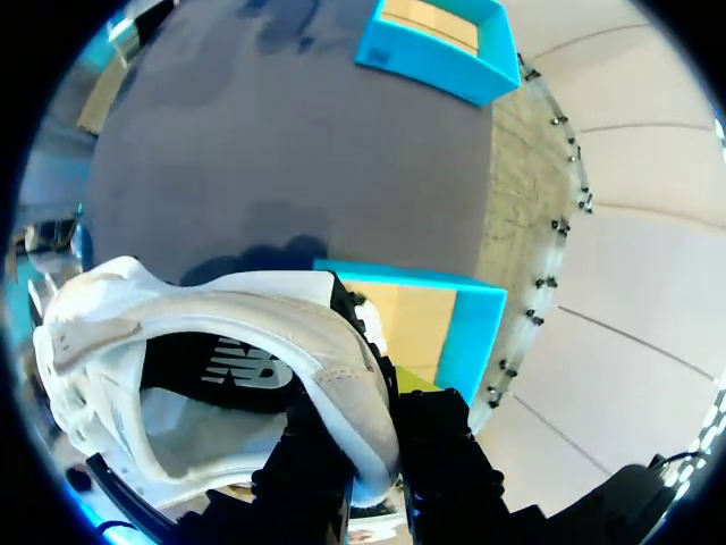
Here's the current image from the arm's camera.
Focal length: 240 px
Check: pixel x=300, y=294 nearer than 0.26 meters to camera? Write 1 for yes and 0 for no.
1
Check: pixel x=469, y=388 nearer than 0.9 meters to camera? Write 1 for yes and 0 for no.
1
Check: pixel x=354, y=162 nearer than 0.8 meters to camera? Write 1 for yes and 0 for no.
1
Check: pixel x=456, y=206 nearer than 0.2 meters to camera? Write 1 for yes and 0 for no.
0
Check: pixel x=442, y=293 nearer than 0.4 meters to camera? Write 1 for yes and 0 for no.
0
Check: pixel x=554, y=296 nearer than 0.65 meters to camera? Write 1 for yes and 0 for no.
0
